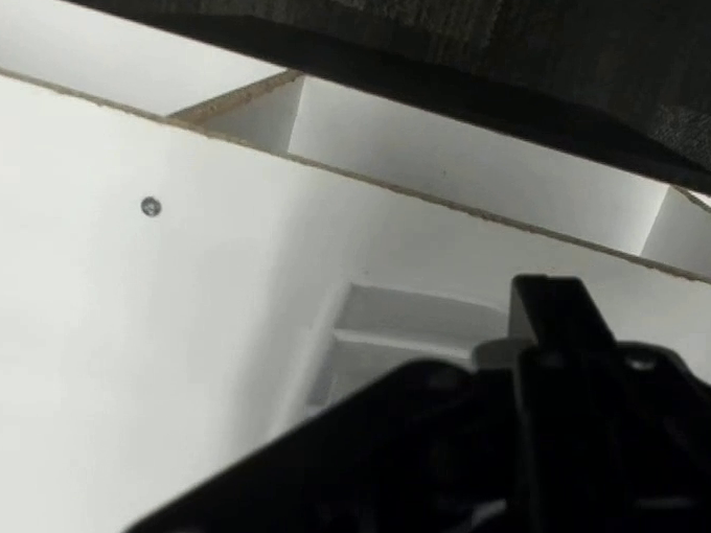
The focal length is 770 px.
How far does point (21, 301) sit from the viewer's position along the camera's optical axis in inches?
12.65

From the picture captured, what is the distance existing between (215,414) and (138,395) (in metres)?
0.03

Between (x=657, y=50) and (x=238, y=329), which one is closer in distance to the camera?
(x=238, y=329)

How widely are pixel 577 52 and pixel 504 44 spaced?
0.336 ft

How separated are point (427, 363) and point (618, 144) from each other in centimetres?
60.1

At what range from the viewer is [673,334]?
0.30m

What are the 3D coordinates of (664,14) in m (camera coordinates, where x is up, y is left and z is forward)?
(0.344, -0.421, 1.032)

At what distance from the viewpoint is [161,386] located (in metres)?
0.33

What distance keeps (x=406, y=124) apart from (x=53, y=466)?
0.37m

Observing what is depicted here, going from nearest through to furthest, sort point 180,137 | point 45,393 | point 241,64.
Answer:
1. point 180,137
2. point 45,393
3. point 241,64

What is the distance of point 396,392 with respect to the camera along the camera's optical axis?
0.378 feet

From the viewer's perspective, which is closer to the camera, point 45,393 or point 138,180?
point 138,180

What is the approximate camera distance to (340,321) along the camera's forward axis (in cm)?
27.3

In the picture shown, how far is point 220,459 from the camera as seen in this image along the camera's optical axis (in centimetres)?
33.5

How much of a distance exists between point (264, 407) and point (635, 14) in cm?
91.9

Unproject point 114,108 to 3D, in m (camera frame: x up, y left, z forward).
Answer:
(0.059, 0.089, 0.296)

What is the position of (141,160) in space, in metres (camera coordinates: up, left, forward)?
(0.040, 0.081, 0.300)

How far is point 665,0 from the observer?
1.03 meters

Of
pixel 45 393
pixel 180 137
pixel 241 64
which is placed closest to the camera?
pixel 180 137

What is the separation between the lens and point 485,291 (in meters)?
0.30

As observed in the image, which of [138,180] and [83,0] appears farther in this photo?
[83,0]

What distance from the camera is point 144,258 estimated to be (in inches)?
12.25

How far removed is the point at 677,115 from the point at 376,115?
65.5 centimetres
